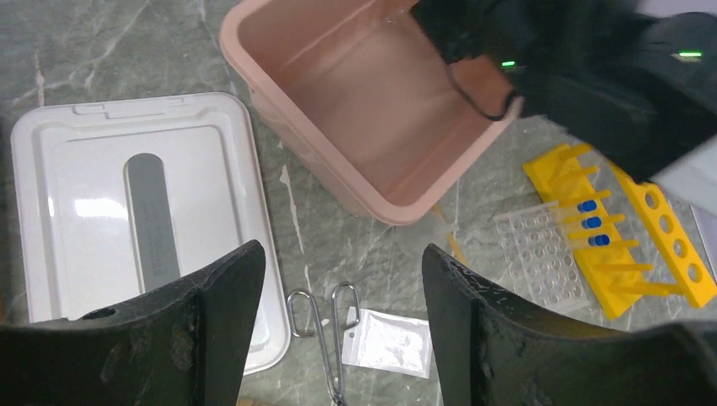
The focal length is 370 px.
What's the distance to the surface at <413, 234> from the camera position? About 43.3 cm
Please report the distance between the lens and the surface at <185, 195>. About 36.4 cm
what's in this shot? A wrist camera view looks down at a grey marble-look surface with a pink bin, a white lidded container, metal scissor-handled tongs, a clear packet and some yellow and clear lab racks, with black robot parts in view.
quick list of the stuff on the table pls Pink bin, white lidded container, metal scissor-handled tool, clear packet, yellow rack, clear plastic rack, blue-capped tubes.
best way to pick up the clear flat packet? Pinch it gently by an edge.
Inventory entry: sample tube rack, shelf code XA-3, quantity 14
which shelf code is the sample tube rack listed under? The sample tube rack is listed under shelf code XA-3.
